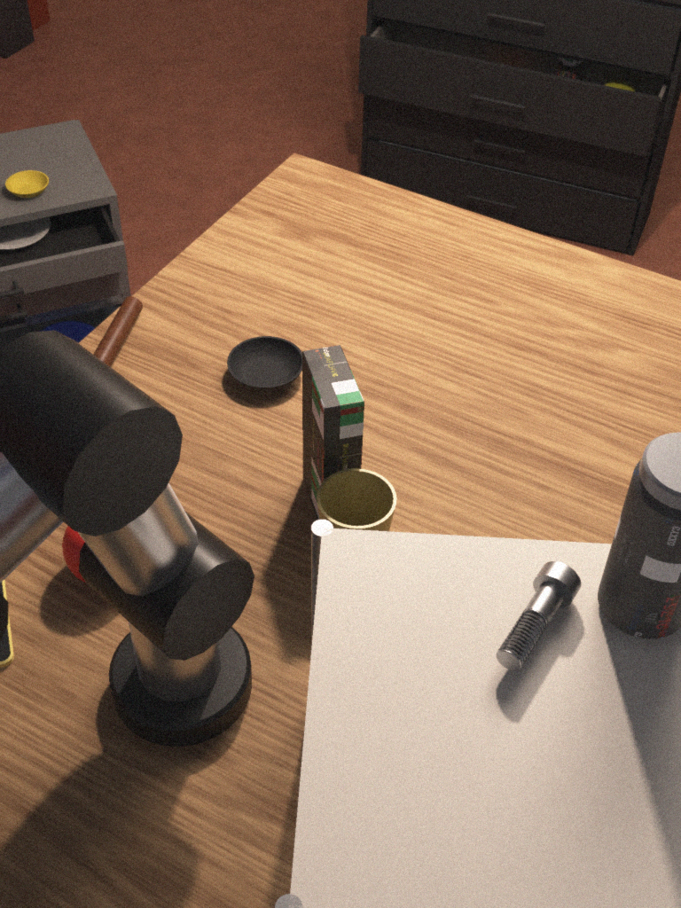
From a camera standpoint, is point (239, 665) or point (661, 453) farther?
point (239, 665)

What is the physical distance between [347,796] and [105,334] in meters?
0.806

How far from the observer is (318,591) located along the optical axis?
0.845 meters

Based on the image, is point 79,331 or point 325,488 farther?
point 79,331

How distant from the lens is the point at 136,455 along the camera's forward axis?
0.752 metres

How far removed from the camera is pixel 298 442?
130.5cm

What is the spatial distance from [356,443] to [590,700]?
1.350 feet

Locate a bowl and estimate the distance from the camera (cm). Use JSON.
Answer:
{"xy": [265, 363], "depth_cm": 139.2}

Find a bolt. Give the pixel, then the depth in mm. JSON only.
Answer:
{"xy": [539, 612], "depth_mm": 806}

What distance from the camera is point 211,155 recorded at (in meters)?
3.099

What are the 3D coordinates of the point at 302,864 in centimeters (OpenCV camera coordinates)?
(-2.3, 25.0, 70.2)

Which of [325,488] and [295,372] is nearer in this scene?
[325,488]

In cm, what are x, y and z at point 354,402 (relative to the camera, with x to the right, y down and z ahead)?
(1.3, -4.9, 108.4)

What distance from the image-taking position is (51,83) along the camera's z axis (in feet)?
10.985

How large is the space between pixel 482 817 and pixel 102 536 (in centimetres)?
32.6

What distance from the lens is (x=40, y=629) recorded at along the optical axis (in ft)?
3.682

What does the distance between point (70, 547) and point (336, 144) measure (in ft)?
7.386

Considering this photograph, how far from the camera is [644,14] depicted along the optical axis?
7.906 feet

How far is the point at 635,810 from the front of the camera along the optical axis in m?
0.731
